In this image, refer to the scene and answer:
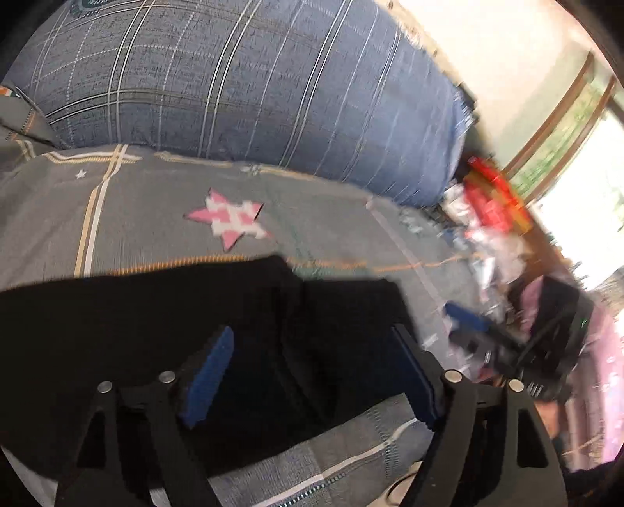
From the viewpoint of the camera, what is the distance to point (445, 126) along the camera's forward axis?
54.8 centimetres

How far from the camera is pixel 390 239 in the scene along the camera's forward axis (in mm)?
413

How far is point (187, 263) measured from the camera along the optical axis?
0.18 m

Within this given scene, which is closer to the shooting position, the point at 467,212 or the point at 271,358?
the point at 271,358

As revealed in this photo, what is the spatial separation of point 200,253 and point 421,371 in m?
0.19

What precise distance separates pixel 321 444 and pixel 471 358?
363 mm

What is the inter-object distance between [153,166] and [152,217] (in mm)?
101

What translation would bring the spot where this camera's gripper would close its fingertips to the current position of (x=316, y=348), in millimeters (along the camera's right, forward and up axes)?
(5, 50, -34)

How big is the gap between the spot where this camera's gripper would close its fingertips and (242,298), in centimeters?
6.9

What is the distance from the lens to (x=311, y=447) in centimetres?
14.2

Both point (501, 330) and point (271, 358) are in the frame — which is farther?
point (501, 330)

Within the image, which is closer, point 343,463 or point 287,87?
point 343,463

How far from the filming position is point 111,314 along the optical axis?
4.45 inches

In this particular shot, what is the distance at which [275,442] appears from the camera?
0.13 metres

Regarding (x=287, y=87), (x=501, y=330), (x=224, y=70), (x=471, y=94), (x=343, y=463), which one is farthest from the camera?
(x=471, y=94)

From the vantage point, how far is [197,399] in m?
0.07

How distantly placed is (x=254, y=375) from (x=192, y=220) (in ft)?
0.52

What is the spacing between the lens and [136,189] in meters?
0.20

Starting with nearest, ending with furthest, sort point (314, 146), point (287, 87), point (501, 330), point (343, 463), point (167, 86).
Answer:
1. point (343, 463)
2. point (501, 330)
3. point (167, 86)
4. point (287, 87)
5. point (314, 146)

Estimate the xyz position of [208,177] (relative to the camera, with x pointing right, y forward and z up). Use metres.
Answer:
(-0.133, 0.280, 0.110)

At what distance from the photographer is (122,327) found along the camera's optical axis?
114mm

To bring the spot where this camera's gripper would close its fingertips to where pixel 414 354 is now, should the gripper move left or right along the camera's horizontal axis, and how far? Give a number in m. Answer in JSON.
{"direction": "right", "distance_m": 0.043}

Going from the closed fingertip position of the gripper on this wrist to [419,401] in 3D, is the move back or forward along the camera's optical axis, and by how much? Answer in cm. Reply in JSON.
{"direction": "back", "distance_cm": 6.1}

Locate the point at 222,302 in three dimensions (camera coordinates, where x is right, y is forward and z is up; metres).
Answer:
(-0.064, 0.166, -0.030)

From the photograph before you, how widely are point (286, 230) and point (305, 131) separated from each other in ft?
0.72

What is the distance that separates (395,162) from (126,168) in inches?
21.96

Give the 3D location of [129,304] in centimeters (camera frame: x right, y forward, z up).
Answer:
(-12.1, 12.5, -2.9)
